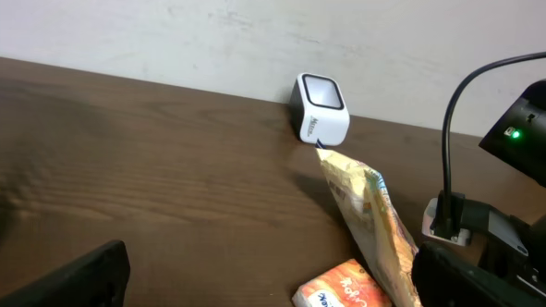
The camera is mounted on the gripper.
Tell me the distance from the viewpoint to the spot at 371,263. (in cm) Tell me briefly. The spot at 371,263 appears at a camera distance of 30 centimeters.
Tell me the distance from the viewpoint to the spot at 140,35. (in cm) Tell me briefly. The spot at 140,35 appears at a camera distance of 52 centimeters.
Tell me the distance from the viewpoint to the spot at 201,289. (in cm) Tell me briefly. The spot at 201,289 appears at a camera distance of 26 centimeters.
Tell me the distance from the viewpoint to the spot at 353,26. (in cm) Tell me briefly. The spot at 353,26 appears at a camera distance of 58 centimeters.
